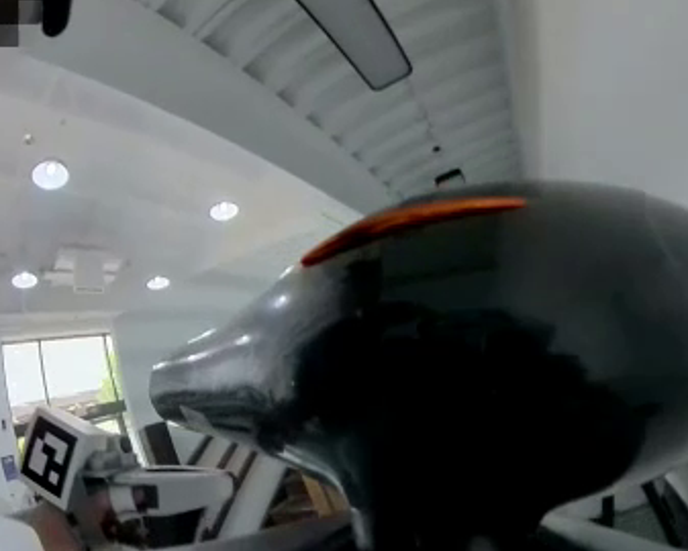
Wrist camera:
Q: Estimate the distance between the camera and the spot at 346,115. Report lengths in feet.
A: About 6.0 ft.
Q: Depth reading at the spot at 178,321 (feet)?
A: About 7.9 ft.
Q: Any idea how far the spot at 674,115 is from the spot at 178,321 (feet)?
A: About 9.3 ft.
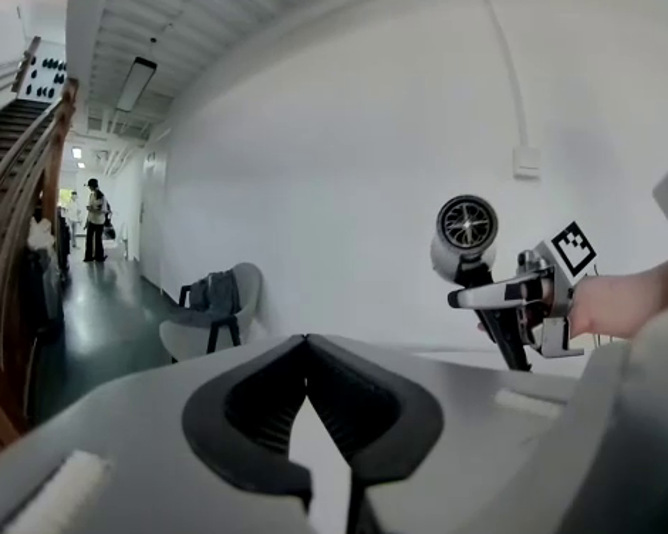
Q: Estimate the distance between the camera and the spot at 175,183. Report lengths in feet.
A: About 5.5 ft.
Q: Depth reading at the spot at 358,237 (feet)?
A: About 2.7 ft.
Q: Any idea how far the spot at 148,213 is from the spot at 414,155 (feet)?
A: About 10.1 ft.
